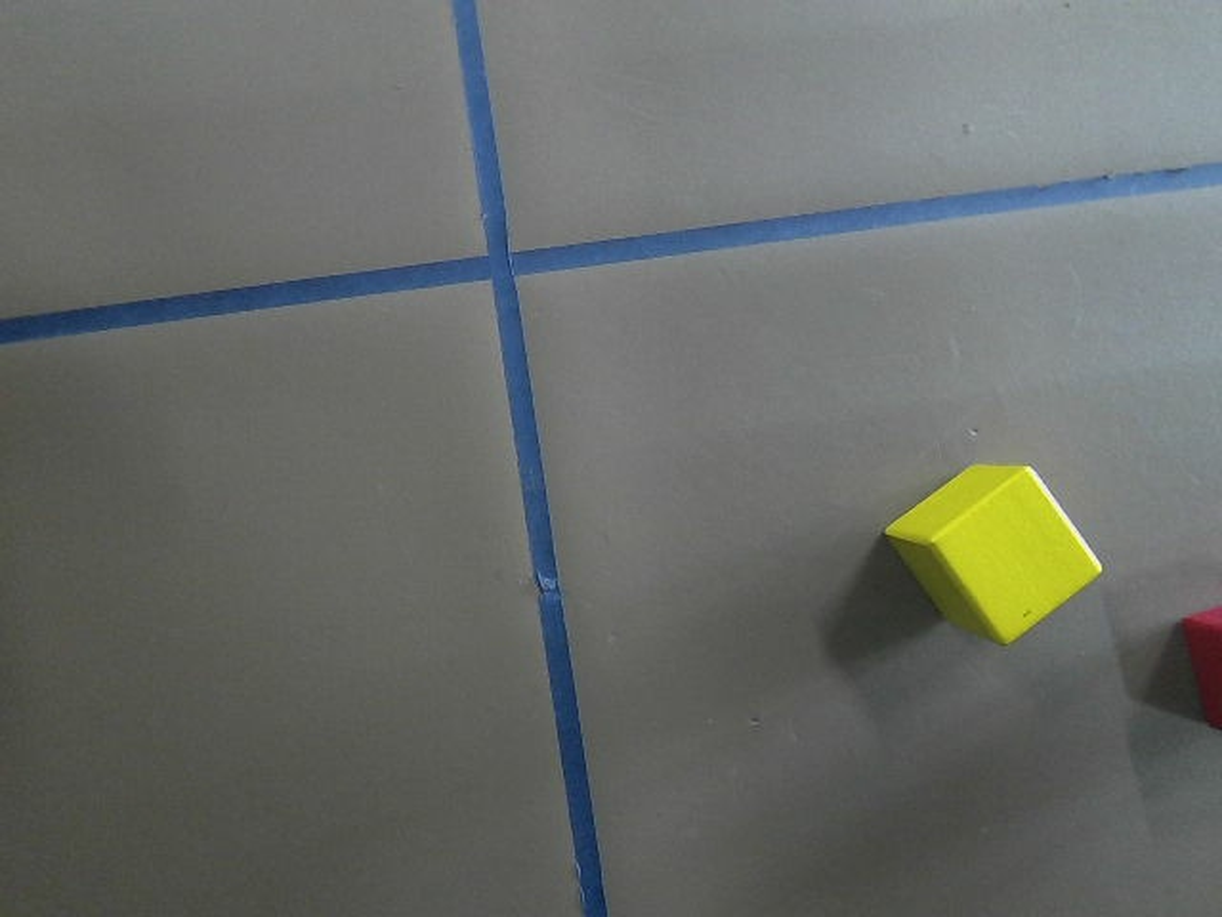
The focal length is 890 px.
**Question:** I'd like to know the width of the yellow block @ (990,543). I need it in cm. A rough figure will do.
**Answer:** 6 cm

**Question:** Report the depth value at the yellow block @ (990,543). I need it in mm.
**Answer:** 328 mm

